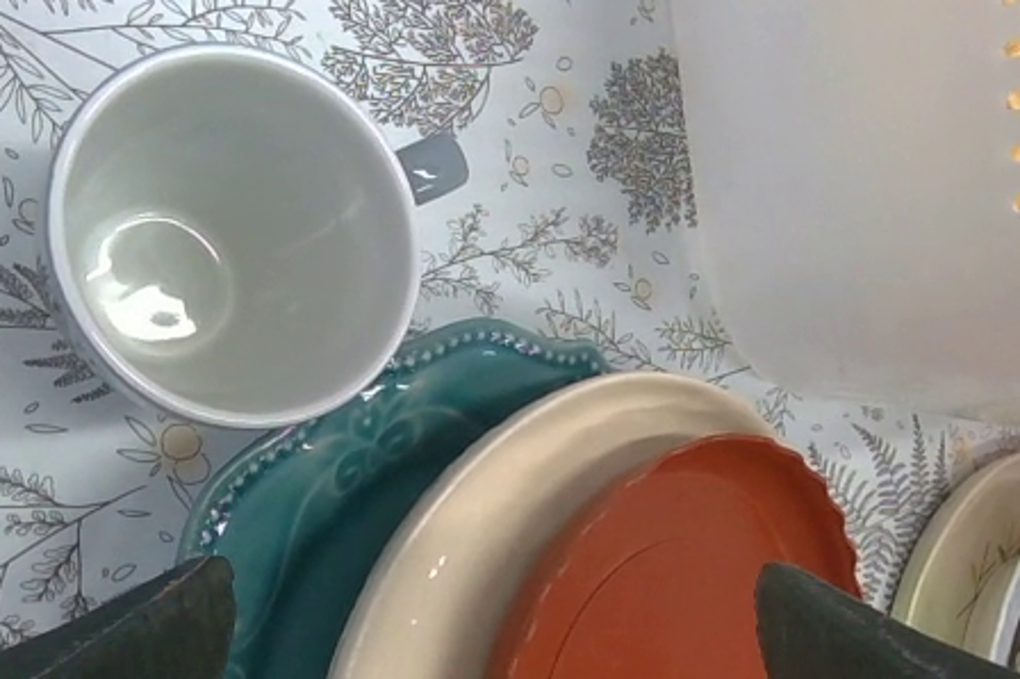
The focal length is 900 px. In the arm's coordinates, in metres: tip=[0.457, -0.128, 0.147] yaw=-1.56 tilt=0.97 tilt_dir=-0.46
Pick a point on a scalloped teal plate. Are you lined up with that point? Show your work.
Scalloped teal plate: pixel (303, 509)
Going straight down, the gripper lands at: (311, 530)
Offset right in the picture ≈ -0.003 m
Offset up in the picture ≈ 0.005 m
Picture right, in the arm's axes = (cos(yaw), sin(yaw)) = (cos(-1.56), sin(-1.56)) = (0.011, -1.000)
Picture up, in the arm's axes = (-sin(yaw), cos(yaw)) = (1.000, 0.011)
Move = offset right × picture right + offset up × picture up = -0.003 × (0.011, -1.000) + 0.005 × (1.000, 0.011) = (0.005, 0.003) m
Goal = tip + move = (0.457, -0.128) + (0.005, 0.003) = (0.462, -0.125) m
Length of the move = √(0.005² + 0.003²) = 0.006 m
Lined up (within 0.02 m)? 0.006 < 0.02, so yes
